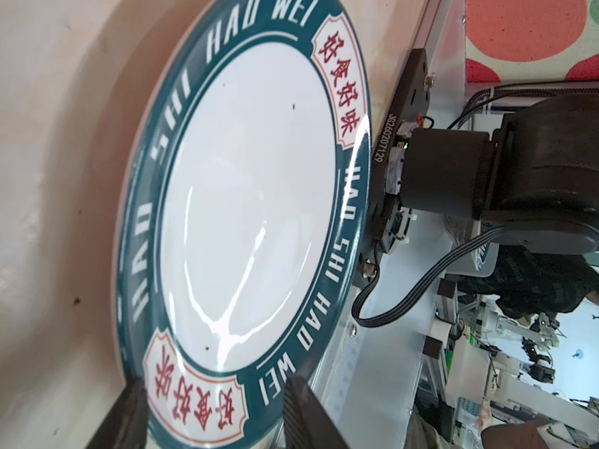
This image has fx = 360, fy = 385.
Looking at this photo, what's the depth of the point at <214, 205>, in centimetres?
The depth is 12.5 centimetres.
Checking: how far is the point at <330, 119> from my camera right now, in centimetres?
The depth is 18.8 centimetres.
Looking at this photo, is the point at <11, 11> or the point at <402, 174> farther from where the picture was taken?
The point at <402, 174>, it's more distant.
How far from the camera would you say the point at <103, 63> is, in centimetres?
It's roughly 8.1 centimetres from the lens.
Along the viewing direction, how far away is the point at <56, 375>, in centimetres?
It's 9.1 centimetres away.
